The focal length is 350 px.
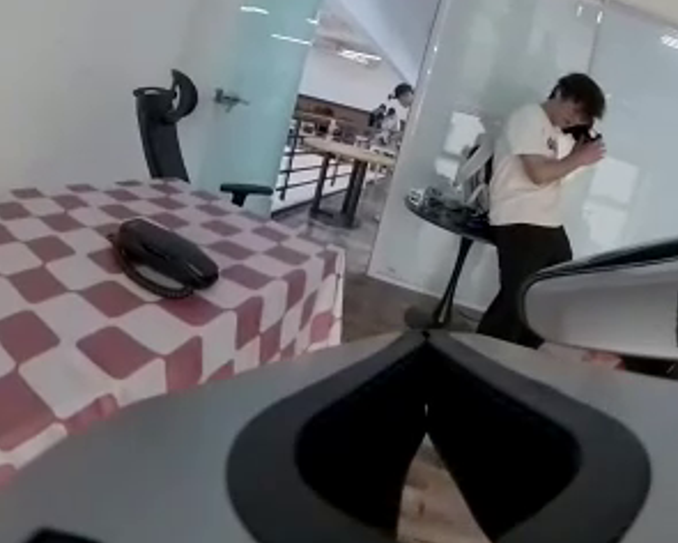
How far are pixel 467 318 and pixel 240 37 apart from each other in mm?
2258

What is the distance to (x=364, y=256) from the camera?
297.5 centimetres

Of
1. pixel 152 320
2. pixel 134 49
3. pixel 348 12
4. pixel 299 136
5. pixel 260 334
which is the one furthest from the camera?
pixel 299 136

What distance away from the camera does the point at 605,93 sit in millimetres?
1632

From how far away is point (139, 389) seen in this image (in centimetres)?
40.5

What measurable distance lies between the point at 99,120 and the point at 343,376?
1.622 m

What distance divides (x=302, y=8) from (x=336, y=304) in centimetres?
211.0

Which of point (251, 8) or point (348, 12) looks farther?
point (348, 12)

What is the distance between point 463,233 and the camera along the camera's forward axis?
1591 millimetres

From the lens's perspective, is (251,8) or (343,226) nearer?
(251,8)

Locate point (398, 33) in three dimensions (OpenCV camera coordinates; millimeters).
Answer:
(388, -1758, 2157)

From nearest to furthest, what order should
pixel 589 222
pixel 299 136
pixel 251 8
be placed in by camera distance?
pixel 251 8 < pixel 589 222 < pixel 299 136

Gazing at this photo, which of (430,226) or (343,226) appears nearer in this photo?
(430,226)

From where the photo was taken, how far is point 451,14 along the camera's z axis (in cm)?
179.7

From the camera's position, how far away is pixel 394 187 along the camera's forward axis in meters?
2.375

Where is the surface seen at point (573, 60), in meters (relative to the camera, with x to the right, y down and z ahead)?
(1.518, -1.316, 1.635)

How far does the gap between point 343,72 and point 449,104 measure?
4.303ft

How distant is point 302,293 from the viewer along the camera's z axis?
0.737 m

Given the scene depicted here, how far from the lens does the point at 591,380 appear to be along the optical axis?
6.8 centimetres

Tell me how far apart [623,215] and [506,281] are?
1329 millimetres

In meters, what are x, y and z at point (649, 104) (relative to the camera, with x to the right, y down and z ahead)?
(2.056, -0.993, 1.540)

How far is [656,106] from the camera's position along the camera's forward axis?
152.5 centimetres

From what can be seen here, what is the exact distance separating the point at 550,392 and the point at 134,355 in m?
0.450
